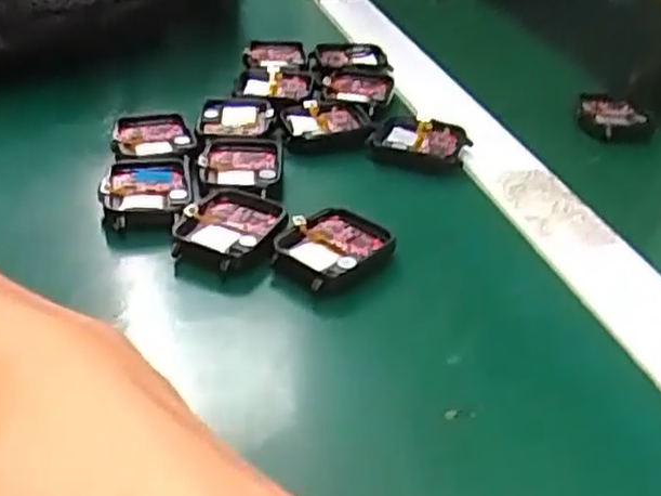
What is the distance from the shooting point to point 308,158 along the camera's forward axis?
0.38 m

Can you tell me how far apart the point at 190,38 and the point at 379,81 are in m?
0.13

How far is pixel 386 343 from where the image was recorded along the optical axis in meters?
0.28

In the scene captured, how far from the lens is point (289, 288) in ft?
0.97

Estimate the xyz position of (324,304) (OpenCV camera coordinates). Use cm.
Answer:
(-0.2, 2.1, 29.2)

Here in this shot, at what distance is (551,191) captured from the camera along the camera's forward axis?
0.37m

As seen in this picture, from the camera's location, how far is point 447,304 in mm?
289

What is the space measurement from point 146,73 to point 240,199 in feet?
0.68

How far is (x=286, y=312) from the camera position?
11.47 inches

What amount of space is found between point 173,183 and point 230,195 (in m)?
0.03

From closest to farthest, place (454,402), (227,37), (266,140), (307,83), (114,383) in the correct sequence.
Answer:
(114,383), (454,402), (266,140), (307,83), (227,37)

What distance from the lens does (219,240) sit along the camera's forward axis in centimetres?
31.1

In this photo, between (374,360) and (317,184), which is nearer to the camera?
(374,360)

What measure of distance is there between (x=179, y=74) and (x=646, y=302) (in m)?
0.34

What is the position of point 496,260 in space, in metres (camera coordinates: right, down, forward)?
(0.067, 0.005, 0.317)

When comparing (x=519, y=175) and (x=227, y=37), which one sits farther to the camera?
(x=227, y=37)

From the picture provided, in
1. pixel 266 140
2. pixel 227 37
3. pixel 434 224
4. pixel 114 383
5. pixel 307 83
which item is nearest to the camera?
pixel 114 383

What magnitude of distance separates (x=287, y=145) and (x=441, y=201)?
82 mm

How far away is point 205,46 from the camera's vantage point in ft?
1.66

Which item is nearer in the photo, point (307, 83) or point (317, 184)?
point (317, 184)

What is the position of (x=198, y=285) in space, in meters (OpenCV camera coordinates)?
(-0.051, 0.014, 0.301)

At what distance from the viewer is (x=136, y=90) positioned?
50.5cm

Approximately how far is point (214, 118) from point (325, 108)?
2.25 inches
